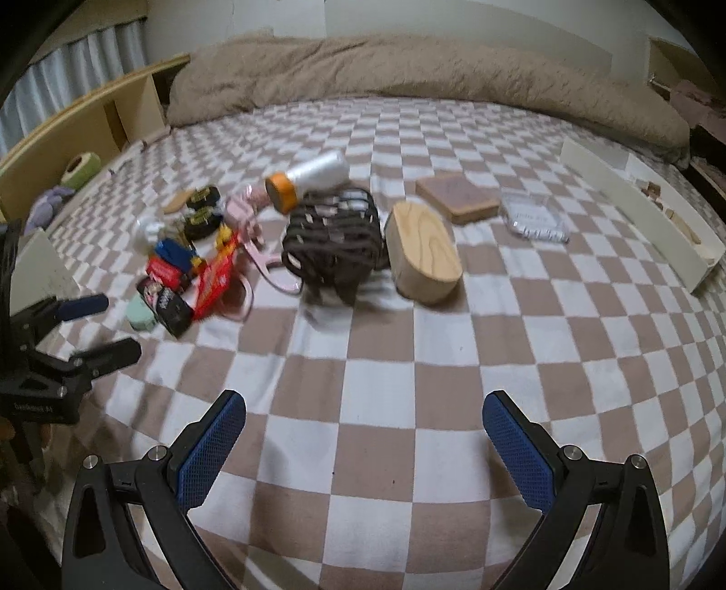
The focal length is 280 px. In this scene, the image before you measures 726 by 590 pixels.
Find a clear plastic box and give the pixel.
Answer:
(536, 218)

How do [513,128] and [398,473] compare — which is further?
[513,128]

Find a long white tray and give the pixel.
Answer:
(635, 200)

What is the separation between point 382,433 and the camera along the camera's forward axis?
133 mm

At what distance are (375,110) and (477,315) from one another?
54.5 centimetres

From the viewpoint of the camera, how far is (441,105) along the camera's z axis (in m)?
0.519

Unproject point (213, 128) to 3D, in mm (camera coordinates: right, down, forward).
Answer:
(-426, -517, 573)

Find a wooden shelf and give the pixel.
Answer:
(114, 109)

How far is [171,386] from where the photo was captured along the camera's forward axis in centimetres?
15.4

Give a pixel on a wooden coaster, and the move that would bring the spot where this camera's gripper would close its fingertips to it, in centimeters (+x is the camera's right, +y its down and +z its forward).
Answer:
[456, 193], offset (9.1, -15.6, 12.4)

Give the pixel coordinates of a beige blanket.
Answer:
[409, 68]

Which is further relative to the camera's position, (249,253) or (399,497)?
(249,253)

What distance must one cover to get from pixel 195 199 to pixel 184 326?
21.6 centimetres

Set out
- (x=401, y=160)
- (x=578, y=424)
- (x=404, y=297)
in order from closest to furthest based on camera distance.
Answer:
(x=578, y=424) < (x=404, y=297) < (x=401, y=160)

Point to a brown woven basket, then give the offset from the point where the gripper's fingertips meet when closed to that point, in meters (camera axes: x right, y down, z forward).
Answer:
(334,241), offset (-0.019, -0.079, 0.033)

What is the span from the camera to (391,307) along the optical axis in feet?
0.599

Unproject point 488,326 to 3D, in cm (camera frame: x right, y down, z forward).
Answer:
(8.0, 0.8, 16.9)

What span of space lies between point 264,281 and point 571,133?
0.783 metres

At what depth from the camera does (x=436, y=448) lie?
125mm

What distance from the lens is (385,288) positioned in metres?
0.193

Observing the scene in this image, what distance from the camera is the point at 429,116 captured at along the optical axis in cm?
45.4

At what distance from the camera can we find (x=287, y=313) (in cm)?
18.6
